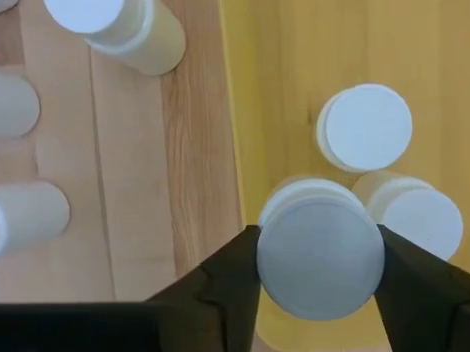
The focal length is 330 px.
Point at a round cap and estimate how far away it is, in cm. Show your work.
Position in the image: (368, 118)
Edges: (325, 128), (411, 128)
Apparent size = 411 - 325 = 86 px
True size ≈ 3.5 cm
Depth = focal length × true size / apparent size = 330 × 3.5 / 86 = 13.4 cm
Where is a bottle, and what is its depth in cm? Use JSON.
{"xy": [130, 29], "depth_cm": 14.5}
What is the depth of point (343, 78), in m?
0.20
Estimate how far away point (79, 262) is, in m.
0.22
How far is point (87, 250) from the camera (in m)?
0.22
